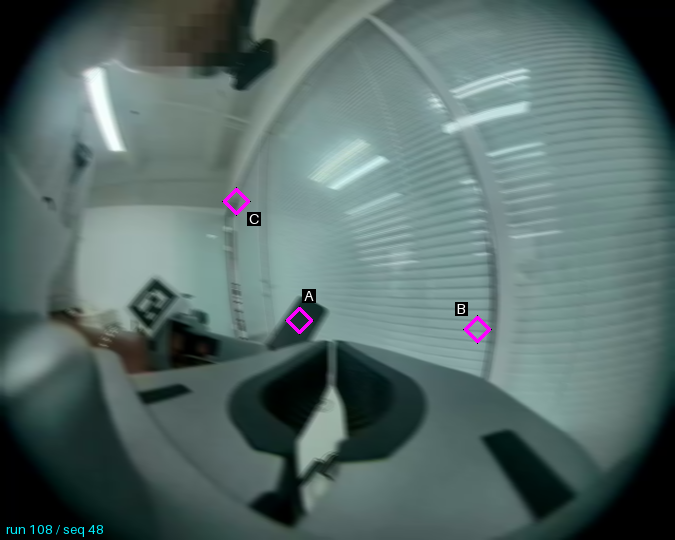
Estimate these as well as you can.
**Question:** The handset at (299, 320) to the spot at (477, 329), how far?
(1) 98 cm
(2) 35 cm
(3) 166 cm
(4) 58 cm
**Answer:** (2) 35 cm

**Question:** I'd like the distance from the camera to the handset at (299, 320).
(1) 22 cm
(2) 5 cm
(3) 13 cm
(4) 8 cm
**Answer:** (1) 22 cm

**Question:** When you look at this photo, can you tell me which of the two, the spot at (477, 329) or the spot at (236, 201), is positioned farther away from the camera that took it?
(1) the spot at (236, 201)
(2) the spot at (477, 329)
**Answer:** (1) the spot at (236, 201)

